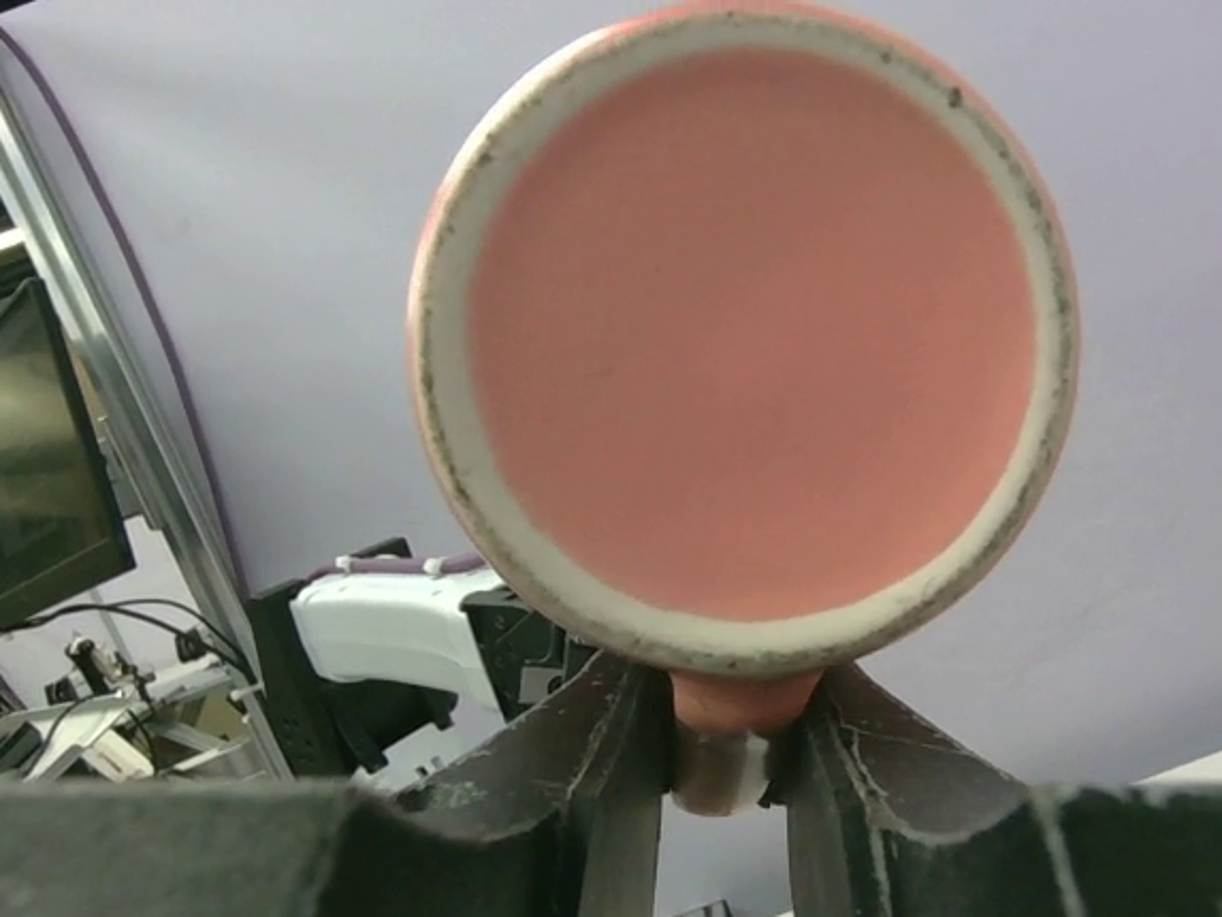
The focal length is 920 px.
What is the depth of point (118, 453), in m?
0.76
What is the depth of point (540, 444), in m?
0.08
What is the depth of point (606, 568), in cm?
8.5
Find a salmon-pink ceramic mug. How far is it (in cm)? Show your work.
Position in the image: (745, 325)
Endpoints: (538, 68), (946, 607)
Size in pixels = √((946 - 538)² + (607 - 68)²) = 676 px
True size ≈ 6.0 cm
Distance from the camera = focal length × true size / size in pixels = 920 × 6.0 / 676 = 8.2 cm
